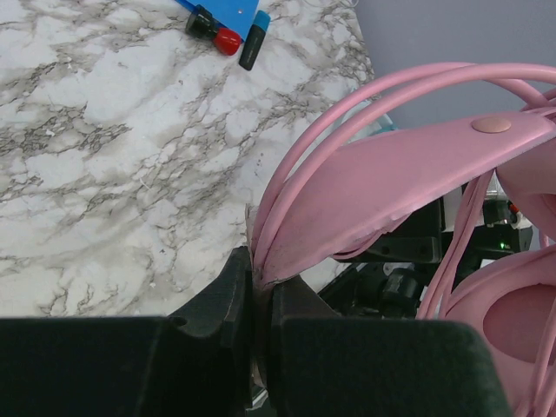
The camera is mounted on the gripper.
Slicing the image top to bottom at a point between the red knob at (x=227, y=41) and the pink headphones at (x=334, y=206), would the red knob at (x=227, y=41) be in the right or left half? Left.
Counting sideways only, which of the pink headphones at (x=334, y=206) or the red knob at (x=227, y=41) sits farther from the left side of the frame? The pink headphones.
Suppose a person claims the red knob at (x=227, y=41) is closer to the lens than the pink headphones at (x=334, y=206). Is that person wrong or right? Wrong.
